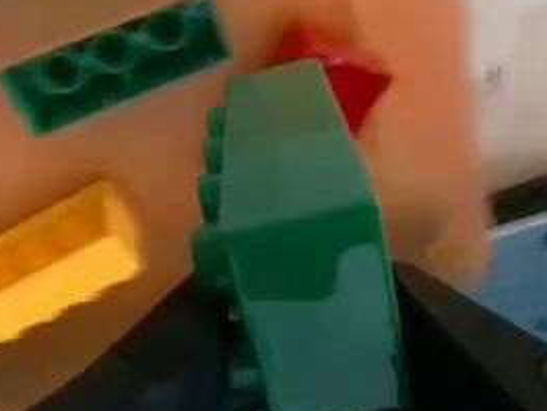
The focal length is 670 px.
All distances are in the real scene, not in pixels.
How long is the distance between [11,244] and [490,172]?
187 millimetres

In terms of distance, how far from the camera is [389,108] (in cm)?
23.6

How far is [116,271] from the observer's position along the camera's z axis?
8.70 inches

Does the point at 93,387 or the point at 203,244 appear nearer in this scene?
the point at 93,387

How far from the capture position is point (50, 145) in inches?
8.72

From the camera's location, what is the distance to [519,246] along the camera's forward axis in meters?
0.273

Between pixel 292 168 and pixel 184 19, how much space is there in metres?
0.099

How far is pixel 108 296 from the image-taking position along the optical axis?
0.257m

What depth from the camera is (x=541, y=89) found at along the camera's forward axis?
0.257 metres

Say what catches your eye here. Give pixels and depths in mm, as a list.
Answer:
- long green block (112, 62): 185 mm

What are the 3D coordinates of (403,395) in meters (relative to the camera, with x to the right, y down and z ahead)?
(0.017, 0.025, 0.091)

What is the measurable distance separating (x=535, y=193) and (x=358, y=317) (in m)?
0.216

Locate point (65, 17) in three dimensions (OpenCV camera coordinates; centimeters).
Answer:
(-6.3, -5.7, 19.8)

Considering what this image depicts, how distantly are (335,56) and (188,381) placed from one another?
0.146 meters

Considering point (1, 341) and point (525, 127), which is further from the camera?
point (525, 127)

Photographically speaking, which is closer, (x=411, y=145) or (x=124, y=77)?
(x=124, y=77)

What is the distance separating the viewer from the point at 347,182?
0.296 feet

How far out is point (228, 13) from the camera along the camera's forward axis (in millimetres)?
208
